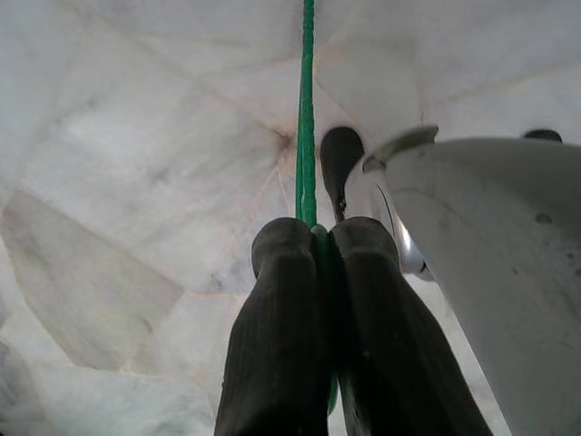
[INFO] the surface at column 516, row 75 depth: 54.8 centimetres
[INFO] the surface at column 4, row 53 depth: 57.8 centimetres
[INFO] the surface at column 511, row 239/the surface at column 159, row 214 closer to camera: The surface at column 511, row 239
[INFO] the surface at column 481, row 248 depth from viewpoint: 13.9 centimetres
